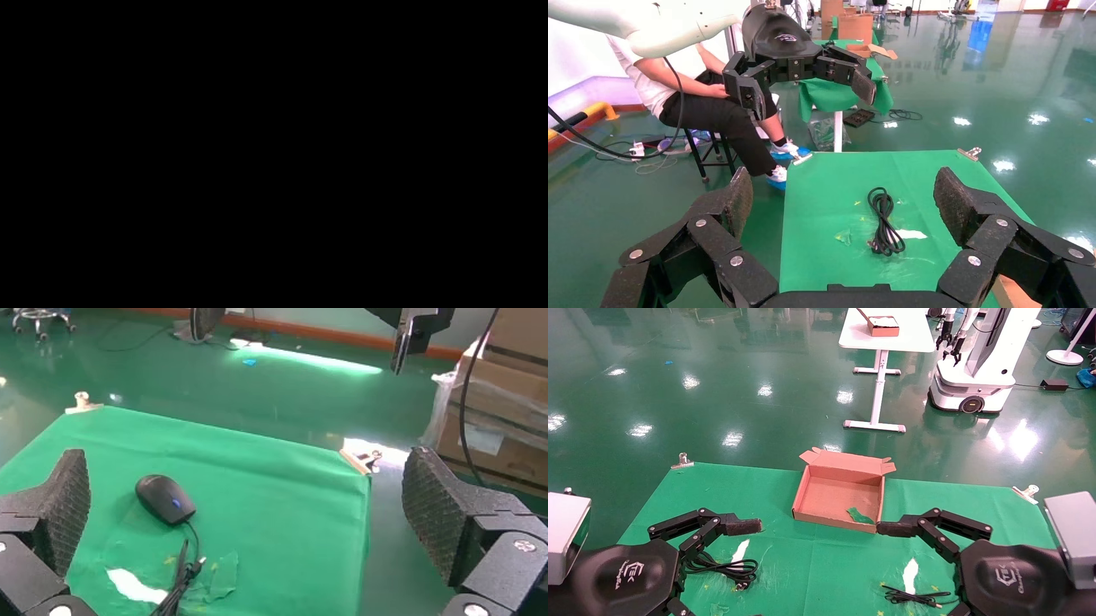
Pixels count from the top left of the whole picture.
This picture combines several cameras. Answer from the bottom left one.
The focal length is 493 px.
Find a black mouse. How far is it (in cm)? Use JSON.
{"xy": [167, 497], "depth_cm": 70.9}
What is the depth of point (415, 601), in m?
1.503
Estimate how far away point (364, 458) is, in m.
0.854
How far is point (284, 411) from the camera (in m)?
2.436
